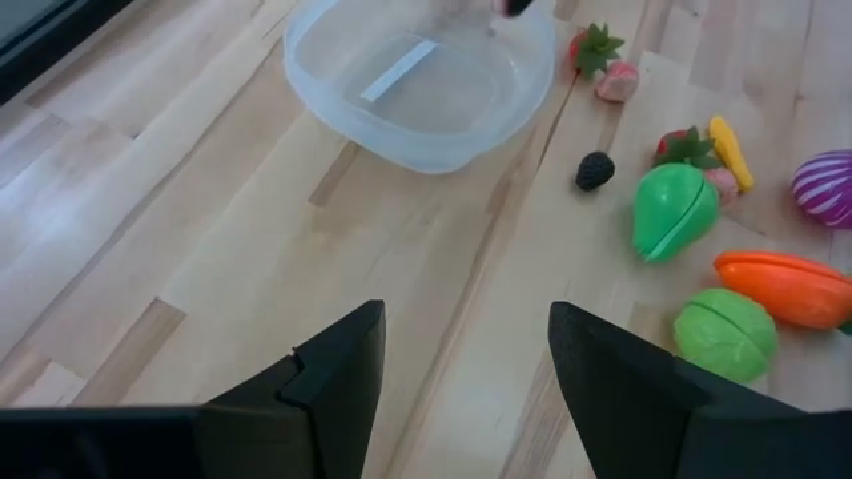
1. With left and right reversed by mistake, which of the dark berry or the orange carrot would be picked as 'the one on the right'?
the dark berry
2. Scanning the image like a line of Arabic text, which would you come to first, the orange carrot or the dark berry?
the orange carrot
